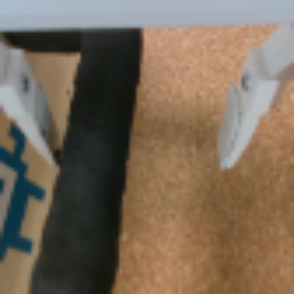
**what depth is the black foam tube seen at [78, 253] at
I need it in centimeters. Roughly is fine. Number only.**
13

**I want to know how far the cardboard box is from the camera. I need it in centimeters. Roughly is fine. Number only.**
23

